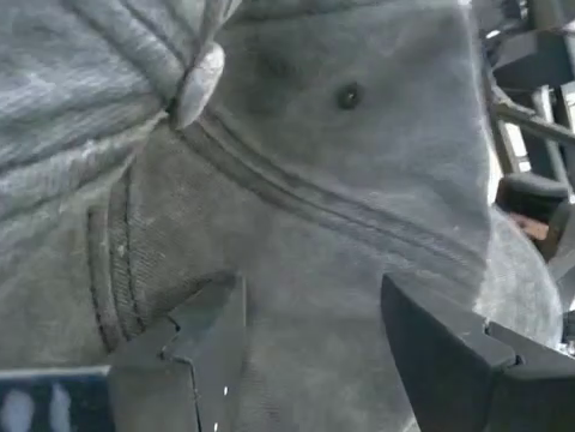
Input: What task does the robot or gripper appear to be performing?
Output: Approaching a cap, likely to grasp it
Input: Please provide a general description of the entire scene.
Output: A grey fabric cap with stitched seams, a top button and an eyelet fills most of the view. Two dark gripper jaws extend from the bottom edge toward it. Blurred, cluttered objects are visible in the background on the right.
Input: Is distance camera to the grey crown at (304, 205) smaller than 4 in? Return a boolean.
Output: false
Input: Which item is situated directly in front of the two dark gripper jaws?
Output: A grey fabric cap
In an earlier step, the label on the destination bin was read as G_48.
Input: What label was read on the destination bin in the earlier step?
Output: G_48
